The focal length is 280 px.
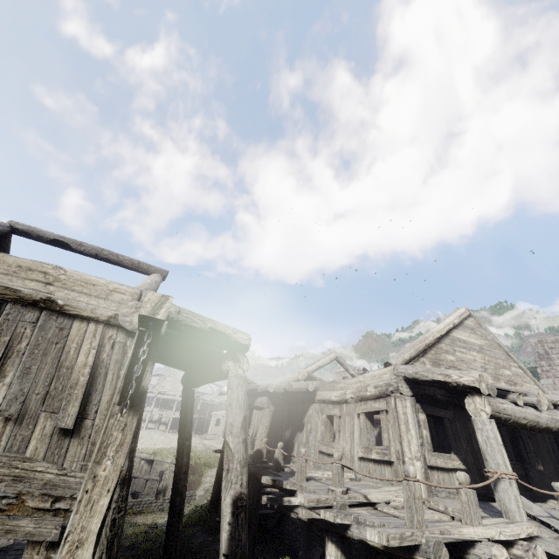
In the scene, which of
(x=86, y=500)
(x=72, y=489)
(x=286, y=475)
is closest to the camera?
(x=86, y=500)

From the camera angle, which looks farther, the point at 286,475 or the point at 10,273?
the point at 286,475

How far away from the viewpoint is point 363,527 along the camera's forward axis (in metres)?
4.77

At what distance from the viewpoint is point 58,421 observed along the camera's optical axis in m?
4.12

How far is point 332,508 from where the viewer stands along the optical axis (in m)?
5.62

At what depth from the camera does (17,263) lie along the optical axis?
15.8ft

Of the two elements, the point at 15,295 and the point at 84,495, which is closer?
the point at 84,495

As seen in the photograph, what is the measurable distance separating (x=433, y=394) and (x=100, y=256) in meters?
11.8

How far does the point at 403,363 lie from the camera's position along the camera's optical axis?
870 cm

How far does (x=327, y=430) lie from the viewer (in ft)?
34.7

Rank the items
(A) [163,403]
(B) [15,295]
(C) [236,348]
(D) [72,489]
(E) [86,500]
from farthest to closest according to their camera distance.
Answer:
(A) [163,403] → (C) [236,348] → (B) [15,295] → (D) [72,489] → (E) [86,500]

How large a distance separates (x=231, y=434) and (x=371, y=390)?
524 centimetres

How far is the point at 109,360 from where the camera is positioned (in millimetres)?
4844

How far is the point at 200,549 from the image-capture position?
9.23 meters

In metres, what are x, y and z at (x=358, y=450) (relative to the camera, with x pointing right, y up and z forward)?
(2.40, -5.17, 8.47)

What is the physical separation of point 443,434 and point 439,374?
240 cm

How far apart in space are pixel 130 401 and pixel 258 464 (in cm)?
857

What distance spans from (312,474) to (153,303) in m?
8.66

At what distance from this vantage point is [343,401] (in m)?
10.0

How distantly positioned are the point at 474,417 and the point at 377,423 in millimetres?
15835

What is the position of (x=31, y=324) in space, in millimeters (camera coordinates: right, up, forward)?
(-4060, -735, 4566)

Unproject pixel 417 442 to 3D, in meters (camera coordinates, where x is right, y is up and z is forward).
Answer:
(3.47, -4.08, 7.00)
